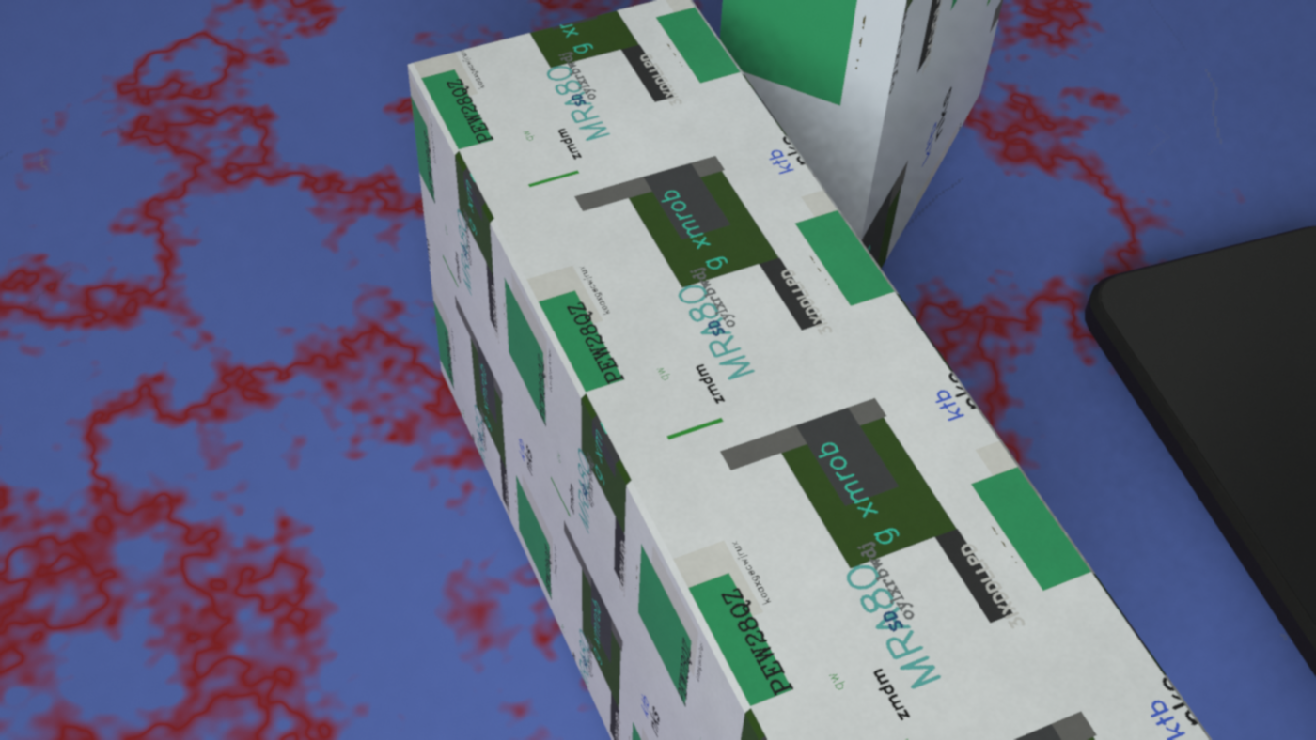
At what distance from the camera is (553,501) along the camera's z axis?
284 mm

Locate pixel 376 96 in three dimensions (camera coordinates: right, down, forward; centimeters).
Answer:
(-7.0, -6.8, 40.7)

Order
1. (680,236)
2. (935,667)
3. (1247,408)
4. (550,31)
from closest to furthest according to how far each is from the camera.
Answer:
(935,667), (680,236), (550,31), (1247,408)

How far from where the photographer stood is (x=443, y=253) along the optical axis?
0.309 m

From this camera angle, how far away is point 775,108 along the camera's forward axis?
1.058 feet

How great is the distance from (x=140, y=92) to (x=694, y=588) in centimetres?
24.7

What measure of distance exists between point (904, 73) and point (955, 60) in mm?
52

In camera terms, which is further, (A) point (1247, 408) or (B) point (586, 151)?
(A) point (1247, 408)

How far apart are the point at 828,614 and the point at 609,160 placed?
9.1cm

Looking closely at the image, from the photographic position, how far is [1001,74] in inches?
16.53

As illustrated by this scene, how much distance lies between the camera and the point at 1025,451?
34.5 cm

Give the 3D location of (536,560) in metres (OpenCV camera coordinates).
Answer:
(-0.023, 0.037, 0.316)

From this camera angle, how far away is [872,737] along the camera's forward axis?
20.8cm

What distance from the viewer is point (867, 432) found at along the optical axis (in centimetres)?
23.8

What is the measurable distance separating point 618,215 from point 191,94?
0.183 m

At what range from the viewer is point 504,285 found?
0.267 metres

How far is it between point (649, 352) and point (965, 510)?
52 millimetres

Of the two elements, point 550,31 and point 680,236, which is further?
point 550,31

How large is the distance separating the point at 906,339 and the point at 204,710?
0.485 ft

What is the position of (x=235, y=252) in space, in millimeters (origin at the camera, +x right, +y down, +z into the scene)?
(-96, -27, 373)

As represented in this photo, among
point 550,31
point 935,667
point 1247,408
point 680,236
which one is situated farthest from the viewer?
point 1247,408

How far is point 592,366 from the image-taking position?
0.244 meters
